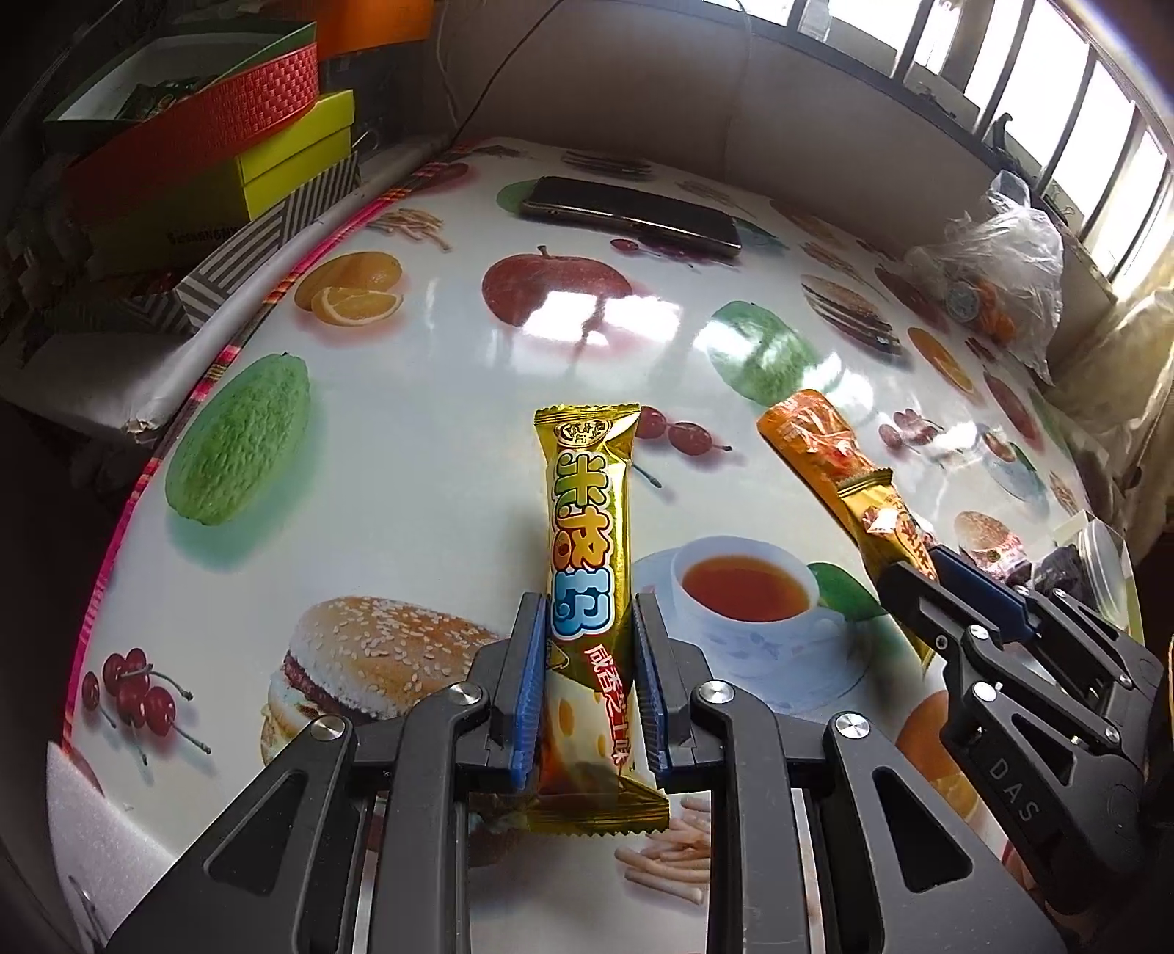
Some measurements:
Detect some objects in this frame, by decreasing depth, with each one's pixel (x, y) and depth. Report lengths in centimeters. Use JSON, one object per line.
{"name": "black smartphone", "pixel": [657, 217], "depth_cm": 28.6}
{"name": "orange snack package", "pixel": [805, 428], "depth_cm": 19.7}

